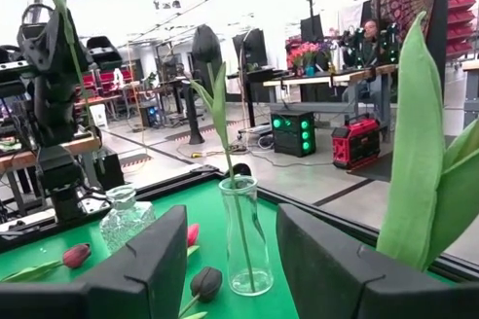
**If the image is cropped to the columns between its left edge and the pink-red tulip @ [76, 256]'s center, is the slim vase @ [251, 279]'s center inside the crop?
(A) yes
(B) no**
B

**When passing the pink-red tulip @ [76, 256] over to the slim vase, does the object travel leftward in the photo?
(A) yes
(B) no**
B

